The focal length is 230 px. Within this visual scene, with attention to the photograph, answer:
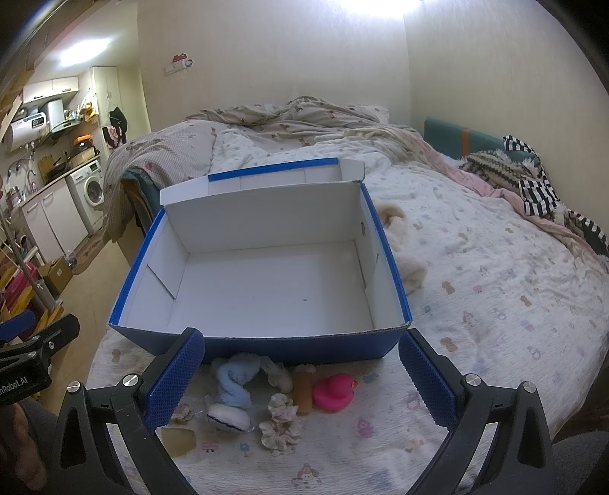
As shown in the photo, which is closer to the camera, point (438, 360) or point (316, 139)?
point (438, 360)

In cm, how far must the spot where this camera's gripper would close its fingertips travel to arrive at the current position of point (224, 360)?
16.5

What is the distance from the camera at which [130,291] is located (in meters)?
0.249

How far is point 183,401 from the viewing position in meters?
0.241

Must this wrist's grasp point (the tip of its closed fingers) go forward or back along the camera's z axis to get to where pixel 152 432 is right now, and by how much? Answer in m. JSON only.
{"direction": "back", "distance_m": 0.084}

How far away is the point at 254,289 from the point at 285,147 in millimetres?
1177

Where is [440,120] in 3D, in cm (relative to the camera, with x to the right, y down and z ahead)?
(89.4, -93.1, 111.4)

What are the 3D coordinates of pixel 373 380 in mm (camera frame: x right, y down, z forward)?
(87, 143, 255)

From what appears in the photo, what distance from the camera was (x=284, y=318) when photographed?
0.331 metres

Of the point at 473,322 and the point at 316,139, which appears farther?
the point at 316,139

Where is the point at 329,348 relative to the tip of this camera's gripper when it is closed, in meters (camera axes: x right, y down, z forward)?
(0.025, 0.047, 0.094)

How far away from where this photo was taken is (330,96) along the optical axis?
139.0cm

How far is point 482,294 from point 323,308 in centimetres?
28.7

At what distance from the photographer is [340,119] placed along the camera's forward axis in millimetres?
1238

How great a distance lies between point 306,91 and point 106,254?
210.5 centimetres

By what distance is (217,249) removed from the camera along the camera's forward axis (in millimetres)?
427

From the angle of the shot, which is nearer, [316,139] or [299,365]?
[299,365]

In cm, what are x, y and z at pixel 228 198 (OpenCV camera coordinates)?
(-11.5, -10.3, 34.3)

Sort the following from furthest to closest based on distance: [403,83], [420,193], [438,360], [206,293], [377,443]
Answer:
[403,83]
[420,193]
[206,293]
[377,443]
[438,360]

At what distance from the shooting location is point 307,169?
0.544 m

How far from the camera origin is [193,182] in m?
0.475

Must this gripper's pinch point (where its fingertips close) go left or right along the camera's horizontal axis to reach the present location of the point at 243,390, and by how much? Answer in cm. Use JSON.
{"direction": "left", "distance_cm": 6.1}

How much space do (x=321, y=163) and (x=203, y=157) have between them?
0.568 metres

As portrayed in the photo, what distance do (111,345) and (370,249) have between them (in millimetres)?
468

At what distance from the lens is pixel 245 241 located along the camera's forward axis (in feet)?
1.364

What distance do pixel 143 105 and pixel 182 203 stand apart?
4072 mm

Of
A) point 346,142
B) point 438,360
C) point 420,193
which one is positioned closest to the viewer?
point 438,360
